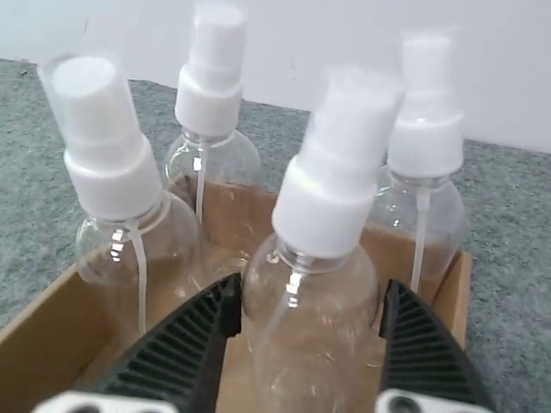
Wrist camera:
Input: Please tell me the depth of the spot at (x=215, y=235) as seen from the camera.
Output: 233 mm
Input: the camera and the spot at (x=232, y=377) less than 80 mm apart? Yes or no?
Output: no
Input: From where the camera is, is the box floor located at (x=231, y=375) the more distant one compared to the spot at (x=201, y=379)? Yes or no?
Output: yes
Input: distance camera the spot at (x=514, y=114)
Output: 313 mm
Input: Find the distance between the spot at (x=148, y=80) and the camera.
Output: 409 mm
